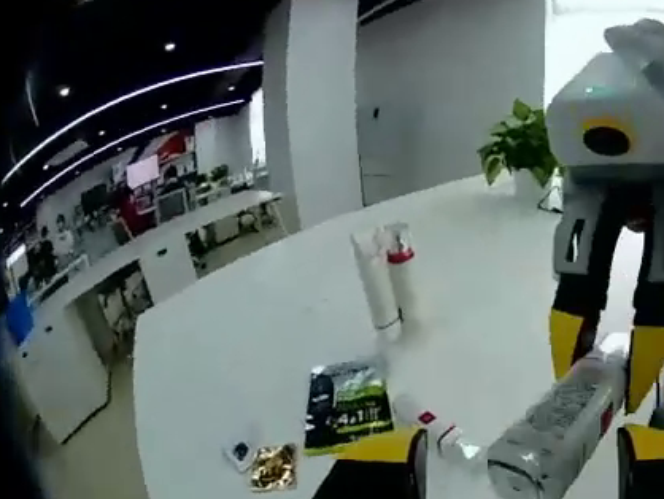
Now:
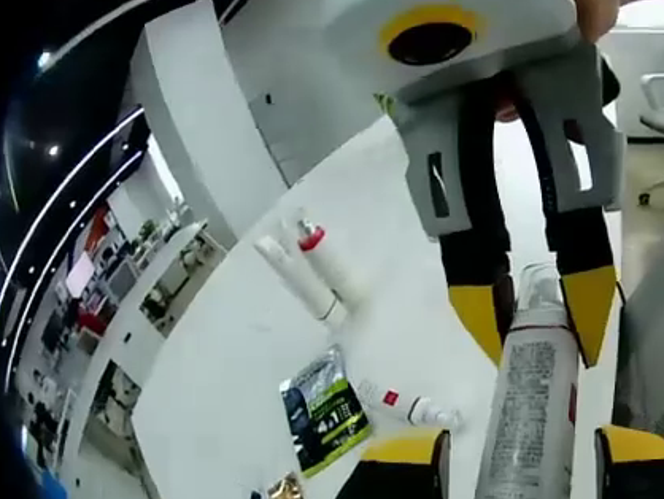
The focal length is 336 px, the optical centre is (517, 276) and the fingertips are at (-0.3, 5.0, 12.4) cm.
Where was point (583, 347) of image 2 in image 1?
[629, 393]
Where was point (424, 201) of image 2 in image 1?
[562, 247]
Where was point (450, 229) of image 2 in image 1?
[571, 271]
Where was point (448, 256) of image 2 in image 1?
[562, 287]
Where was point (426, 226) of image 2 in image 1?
[555, 263]
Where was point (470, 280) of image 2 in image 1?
[570, 309]
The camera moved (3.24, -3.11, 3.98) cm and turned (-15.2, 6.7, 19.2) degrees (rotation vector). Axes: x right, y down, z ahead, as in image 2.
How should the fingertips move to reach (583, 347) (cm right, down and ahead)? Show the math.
Same point in image 1: (629, 393)
Lens distortion: too large to triangulate
Estimated depth: about 13.2 cm
Right of the camera = (x - centre x) * depth / focal length = (583 - 517) * 13.2 / 336 = 2.6 cm
Down from the camera = (y - centre y) * depth / focal length = (347 - 276) * 13.2 / 336 = 2.8 cm
Offset = (right, down, depth) - fingertips = (2.6, 2.8, 13.2) - (-0.3, 5.0, 12.4) = (2.9, -2.2, 0.8) cm
Between the fingers? no
